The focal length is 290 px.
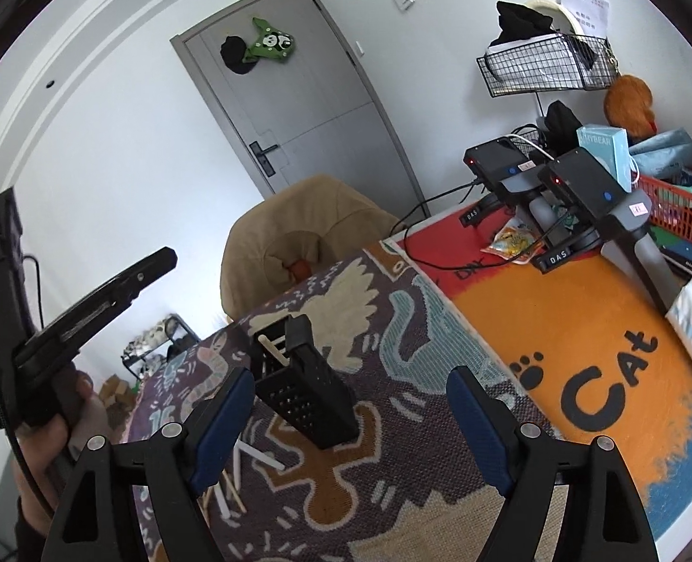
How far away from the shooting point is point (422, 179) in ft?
5.39

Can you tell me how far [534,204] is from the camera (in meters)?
0.32

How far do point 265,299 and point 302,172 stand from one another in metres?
1.08

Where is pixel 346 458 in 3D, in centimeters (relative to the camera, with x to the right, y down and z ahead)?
(0.0, 17.4, 25.1)

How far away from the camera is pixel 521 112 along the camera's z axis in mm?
576

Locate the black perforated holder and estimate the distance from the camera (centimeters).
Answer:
(304,383), 22.2 centimeters

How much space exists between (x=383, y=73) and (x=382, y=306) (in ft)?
4.44

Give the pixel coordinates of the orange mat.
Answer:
[582,326]

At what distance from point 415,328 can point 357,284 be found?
173 millimetres

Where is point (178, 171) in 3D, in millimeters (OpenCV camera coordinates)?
(-1016, -674, 1482)

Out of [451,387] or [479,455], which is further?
[451,387]

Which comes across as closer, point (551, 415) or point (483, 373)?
point (551, 415)

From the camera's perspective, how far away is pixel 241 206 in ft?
5.46

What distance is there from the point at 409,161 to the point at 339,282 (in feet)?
4.69

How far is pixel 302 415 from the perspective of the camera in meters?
0.24

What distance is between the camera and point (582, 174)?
0.22 metres

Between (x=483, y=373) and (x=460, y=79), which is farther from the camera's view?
(x=460, y=79)

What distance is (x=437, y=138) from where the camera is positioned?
1.16m

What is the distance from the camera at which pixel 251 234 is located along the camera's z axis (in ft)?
2.60

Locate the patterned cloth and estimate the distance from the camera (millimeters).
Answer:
[392,463], 225 millimeters
